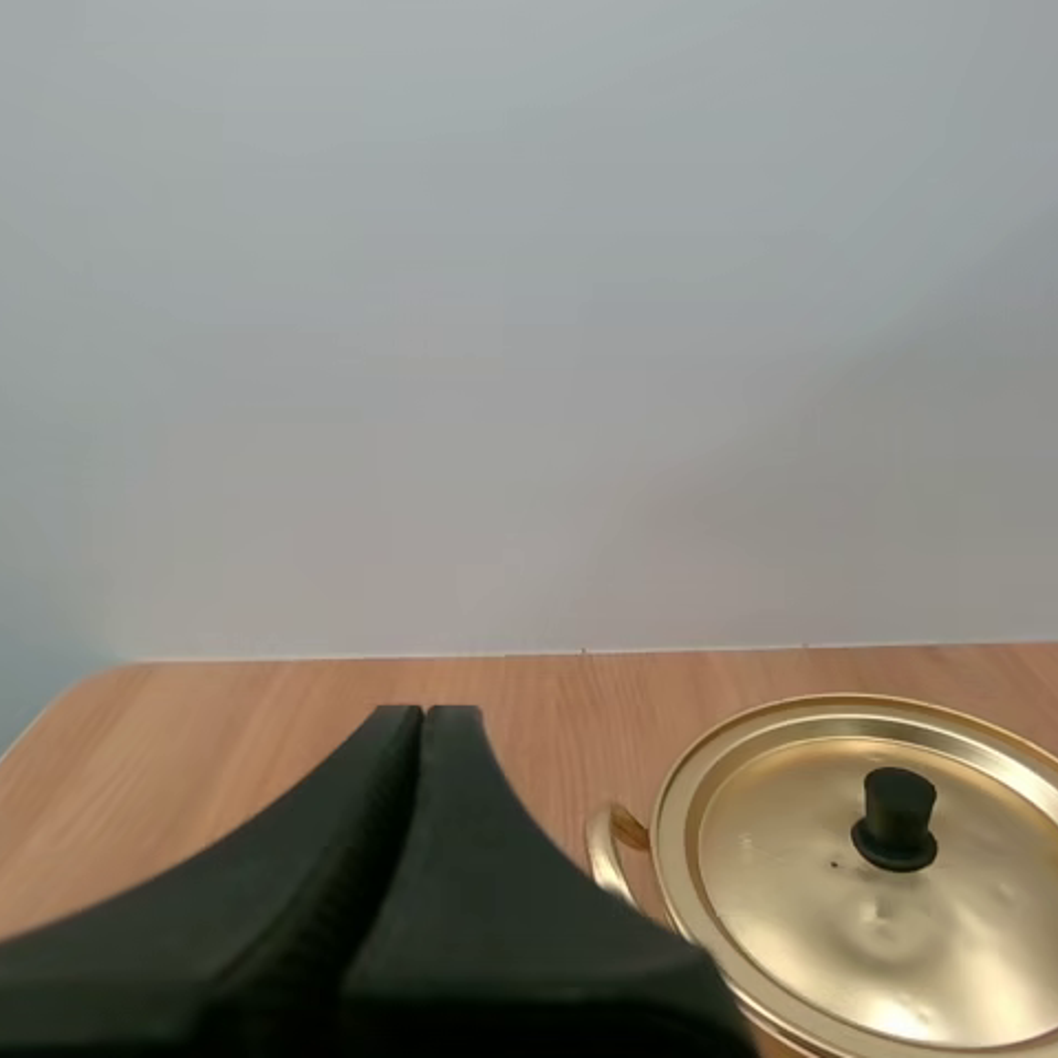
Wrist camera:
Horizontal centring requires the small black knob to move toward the left.
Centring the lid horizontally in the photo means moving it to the left.
